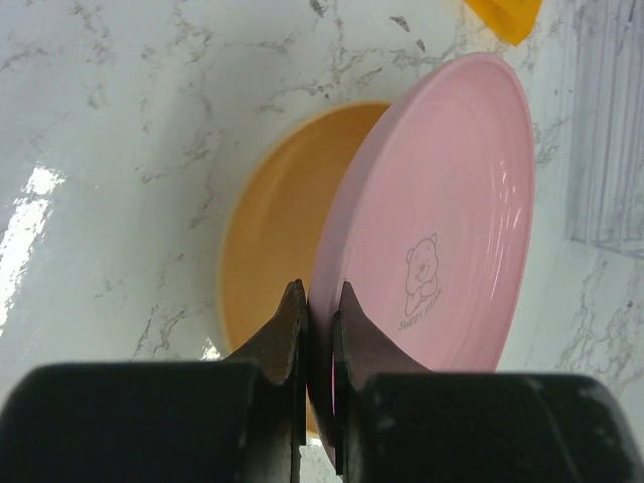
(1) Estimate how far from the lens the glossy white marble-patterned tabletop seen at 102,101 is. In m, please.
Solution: Roughly 0.178 metres.
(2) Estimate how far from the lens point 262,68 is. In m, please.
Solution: Roughly 0.213 metres.
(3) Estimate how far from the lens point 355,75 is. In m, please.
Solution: Roughly 0.242 metres.
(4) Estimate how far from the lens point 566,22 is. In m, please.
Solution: Roughly 0.339 metres.
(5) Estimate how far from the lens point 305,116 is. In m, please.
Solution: Roughly 0.228 metres.
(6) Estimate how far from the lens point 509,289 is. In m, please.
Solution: Roughly 0.256 metres.
